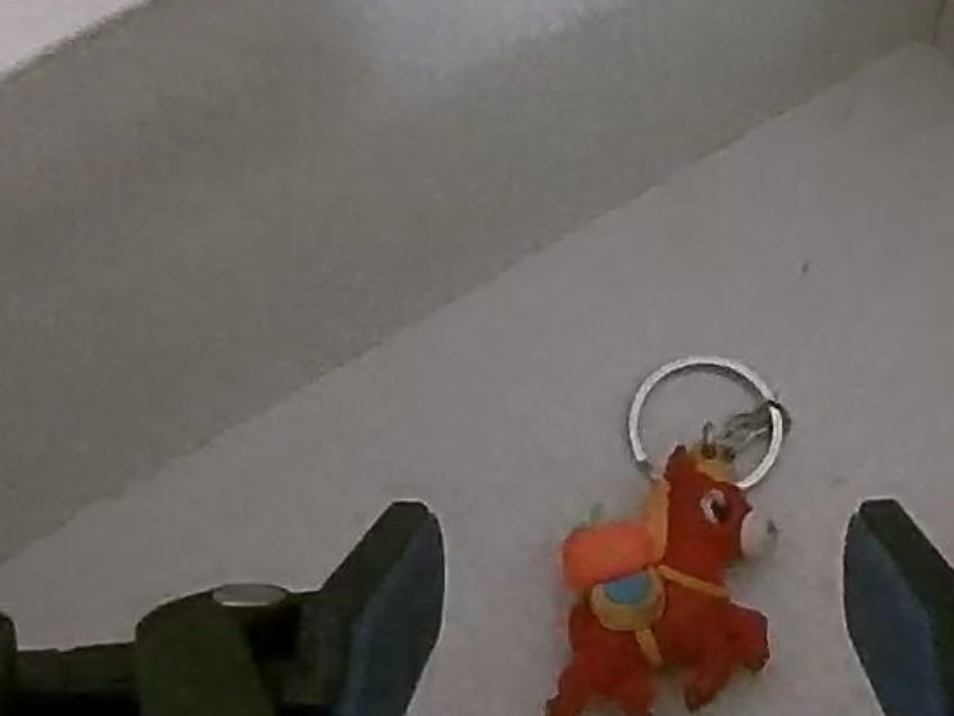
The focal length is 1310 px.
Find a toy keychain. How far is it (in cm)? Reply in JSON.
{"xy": [654, 603], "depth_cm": 21.0}
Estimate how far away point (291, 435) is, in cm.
23.8
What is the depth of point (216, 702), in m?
0.085
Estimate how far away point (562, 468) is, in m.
0.239
